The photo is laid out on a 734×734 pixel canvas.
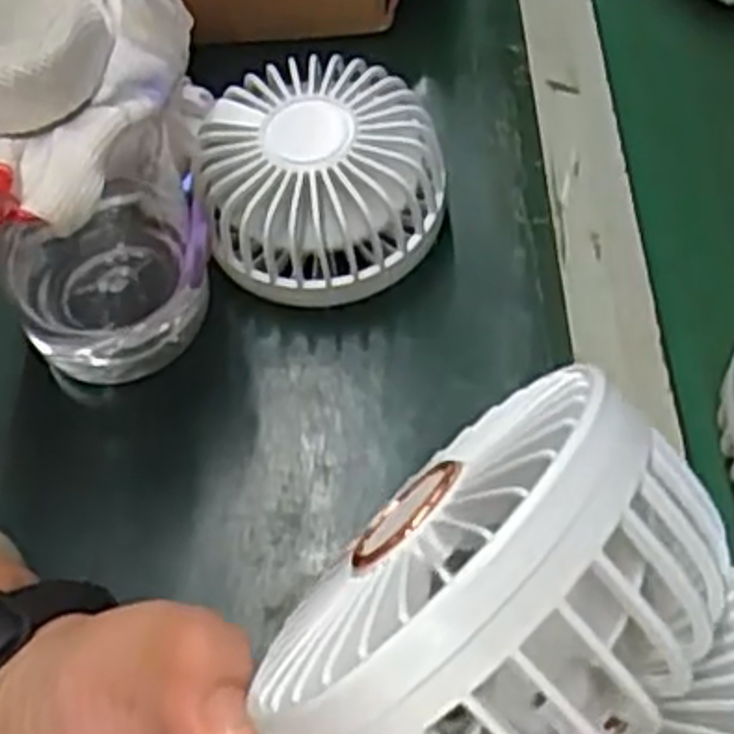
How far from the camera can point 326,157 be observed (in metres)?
0.359

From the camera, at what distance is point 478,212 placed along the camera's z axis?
0.404 m

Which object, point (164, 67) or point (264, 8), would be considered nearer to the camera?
point (164, 67)

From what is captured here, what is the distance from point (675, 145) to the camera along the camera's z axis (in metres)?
0.508

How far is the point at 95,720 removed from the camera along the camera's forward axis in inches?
9.76

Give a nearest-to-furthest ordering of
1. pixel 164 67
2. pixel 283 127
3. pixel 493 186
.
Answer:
pixel 164 67
pixel 283 127
pixel 493 186

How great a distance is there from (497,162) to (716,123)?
0.134 m

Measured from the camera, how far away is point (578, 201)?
1.365ft

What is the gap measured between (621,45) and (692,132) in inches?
2.03

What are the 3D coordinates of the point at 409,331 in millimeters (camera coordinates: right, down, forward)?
(15, -13, 386)

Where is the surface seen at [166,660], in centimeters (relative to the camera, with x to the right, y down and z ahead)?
(-3.9, 5.6, 22.7)

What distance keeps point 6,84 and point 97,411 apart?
147 millimetres

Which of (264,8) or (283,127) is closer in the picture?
(283,127)

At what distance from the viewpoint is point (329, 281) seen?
370 millimetres

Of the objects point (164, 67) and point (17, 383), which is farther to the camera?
point (17, 383)

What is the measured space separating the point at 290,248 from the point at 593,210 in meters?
0.121

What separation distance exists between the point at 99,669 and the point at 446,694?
0.103m

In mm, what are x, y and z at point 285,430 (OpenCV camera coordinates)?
(-27, 19, 369)

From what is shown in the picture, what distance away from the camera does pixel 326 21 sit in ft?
1.421

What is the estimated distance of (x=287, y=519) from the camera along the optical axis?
356 millimetres

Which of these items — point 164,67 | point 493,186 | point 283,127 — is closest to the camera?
point 164,67

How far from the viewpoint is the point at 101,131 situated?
0.886 feet
